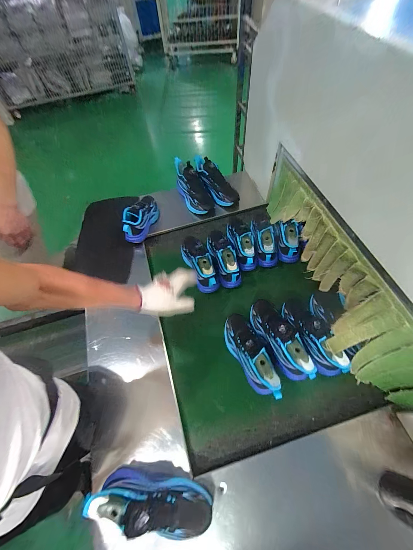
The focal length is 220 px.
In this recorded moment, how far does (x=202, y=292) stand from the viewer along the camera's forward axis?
0.789 metres

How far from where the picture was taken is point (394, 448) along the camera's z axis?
0.545 m

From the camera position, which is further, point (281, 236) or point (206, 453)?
point (281, 236)

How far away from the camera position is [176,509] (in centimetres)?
46.5

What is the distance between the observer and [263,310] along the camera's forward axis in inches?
28.59

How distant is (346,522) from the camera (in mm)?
499

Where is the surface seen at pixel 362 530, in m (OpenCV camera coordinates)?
(0.338, 0.554, 0.485)

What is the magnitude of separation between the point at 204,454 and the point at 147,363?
10.91 inches

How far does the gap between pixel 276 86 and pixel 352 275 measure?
837 millimetres

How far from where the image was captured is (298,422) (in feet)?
1.940

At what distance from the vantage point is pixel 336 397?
25.35 inches

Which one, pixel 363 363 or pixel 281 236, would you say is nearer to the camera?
pixel 363 363

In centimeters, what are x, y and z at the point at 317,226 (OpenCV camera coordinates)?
(33.5, -14.8, 67.7)

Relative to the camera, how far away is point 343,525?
0.496 m

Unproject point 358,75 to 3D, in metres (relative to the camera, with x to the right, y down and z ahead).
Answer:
(0.539, -0.707, 0.792)

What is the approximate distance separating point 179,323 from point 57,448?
0.407 metres

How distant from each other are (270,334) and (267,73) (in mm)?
989

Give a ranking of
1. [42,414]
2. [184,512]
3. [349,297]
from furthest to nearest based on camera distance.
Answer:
[349,297]
[184,512]
[42,414]

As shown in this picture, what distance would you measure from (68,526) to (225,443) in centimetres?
103.1

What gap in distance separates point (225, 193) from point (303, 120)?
22.48 inches

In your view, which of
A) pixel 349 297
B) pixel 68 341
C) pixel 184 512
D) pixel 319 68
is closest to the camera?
pixel 184 512

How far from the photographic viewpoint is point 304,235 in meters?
0.737

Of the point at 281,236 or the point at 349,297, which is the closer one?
the point at 349,297
